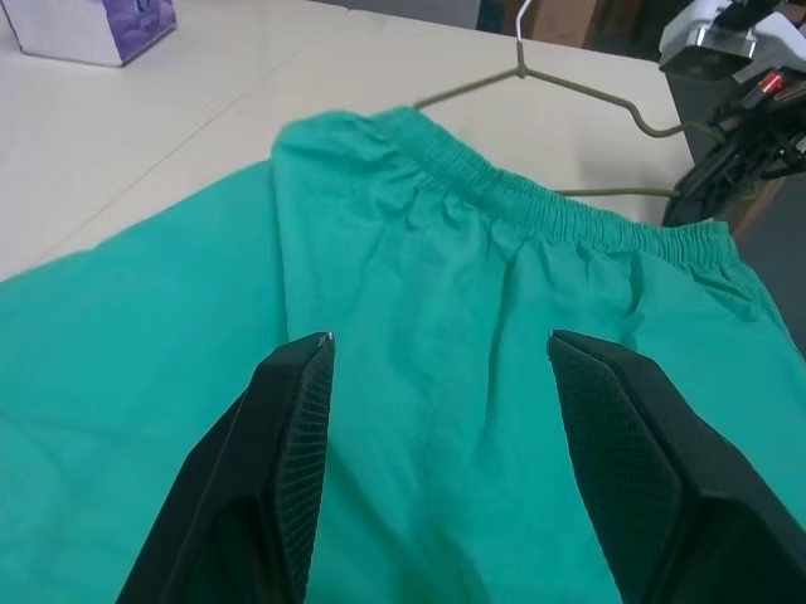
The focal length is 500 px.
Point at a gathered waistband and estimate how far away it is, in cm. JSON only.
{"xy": [501, 194], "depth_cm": 28.5}
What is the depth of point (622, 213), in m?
0.33
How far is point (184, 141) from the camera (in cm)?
35.3
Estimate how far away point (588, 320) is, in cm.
23.9
